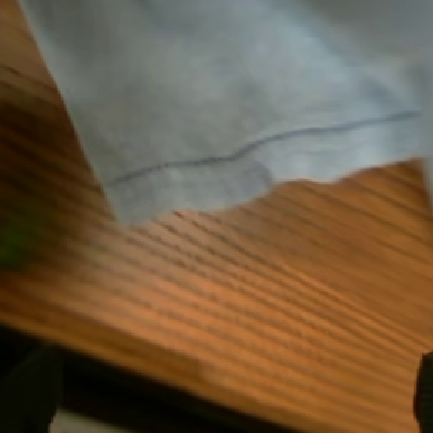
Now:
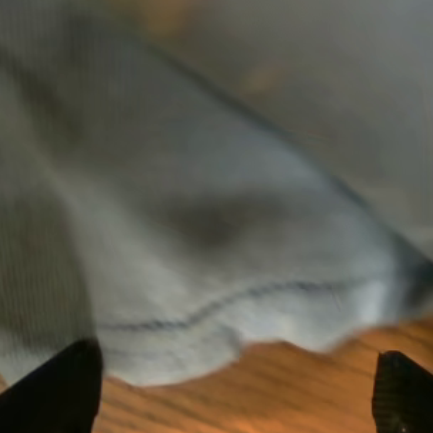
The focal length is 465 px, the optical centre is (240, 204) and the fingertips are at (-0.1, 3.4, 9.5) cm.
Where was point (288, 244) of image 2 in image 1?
[299, 96]
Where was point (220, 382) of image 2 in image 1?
[259, 220]
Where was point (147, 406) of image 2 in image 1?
[208, 240]
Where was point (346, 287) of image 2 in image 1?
[346, 129]
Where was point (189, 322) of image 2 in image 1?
[235, 156]
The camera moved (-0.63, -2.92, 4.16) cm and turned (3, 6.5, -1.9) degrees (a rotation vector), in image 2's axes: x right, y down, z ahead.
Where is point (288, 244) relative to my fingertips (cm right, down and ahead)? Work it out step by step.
Same point in image 1: (299, 96)
Lens distortion: small
Without the rotation = (299, 96) rotated by (-3, -6.5, 1.9) degrees = (249, 123)
Shift in y = 123 - 244 = -121 px
Pixels from centre = 123 - 204 = -81 px
Depth = (focal length × move down - pixels from centre × move ahead) / shift = (465 × (-2.92) - (-81) × 4.16) / (-121) = (-1357.8 - (-336.96)) / (-121) = -1020.84 / (-121) = 8.4 cm
Right of the camera = (x - centre x) × depth / focal length = (288 - 240) × 8.4 / 465 = 0.9 cm
Down from the camera = (y - centre y) × depth / focal length = (244 - 204) × 8.4 / 465 = 0.7 cm
From the fingertips = (right, down, depth) - fingertips = (0.9, 0.7, 8.4) - (-0.1, 3.4, 9.5) = (1.0, -2.7, -1.1) cm
Between the fingers? no
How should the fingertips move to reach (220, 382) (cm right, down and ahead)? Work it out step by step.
Same point in image 1: (259, 220)
Lens distortion: small
Without the rotation = (259, 220) rotated by (-3, -6.5, 1.9) degrees = (205, 244)
Shift in y = 244 - 382 = -138 px
Pixels from centre = 244 - 204 = 40 px
Depth = (focal length × move down - pixels from centre × move ahead) / shift = (465 × (-2.92) - 40 × 4.16) / (-138) = (-1357.8 - 166.4) / (-138) = -1524.2 / (-138) = 11.0 cm
Right of the camera = (x - centre x) × depth / focal length = (220 - 240) × 11.0 / 465 = -0.5 cm
Down from the camera = (y - centre y) × depth / focal length = (382 - 204) × 11.0 / 465 = 4.2 cm
From the fingertips = (right, down, depth) - fingertips = (-0.5, 4.2, 11.0) - (-0.1, 3.4, 9.5) = (-0.4, 0.8, 1.5) cm
Between the fingers? maybe
